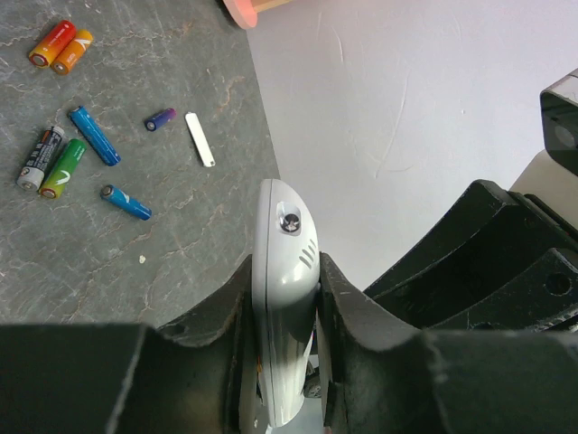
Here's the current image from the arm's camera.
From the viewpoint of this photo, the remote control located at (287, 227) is 10.5 centimeters away.
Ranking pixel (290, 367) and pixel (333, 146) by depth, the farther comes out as pixel (333, 146).
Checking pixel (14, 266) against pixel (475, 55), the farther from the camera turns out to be pixel (475, 55).
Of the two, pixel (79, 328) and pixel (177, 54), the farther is pixel (177, 54).
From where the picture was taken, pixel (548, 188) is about 15.9 centimeters away.
